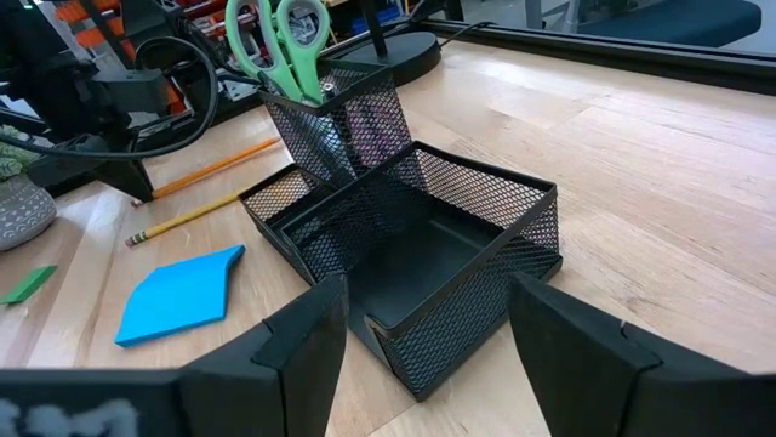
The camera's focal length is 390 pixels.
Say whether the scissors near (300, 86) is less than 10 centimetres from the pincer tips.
no
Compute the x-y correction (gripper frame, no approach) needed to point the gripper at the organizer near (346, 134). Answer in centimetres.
3.6 centimetres to the left and 2.3 centimetres up
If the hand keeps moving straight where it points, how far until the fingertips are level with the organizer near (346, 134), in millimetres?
about 137 millimetres
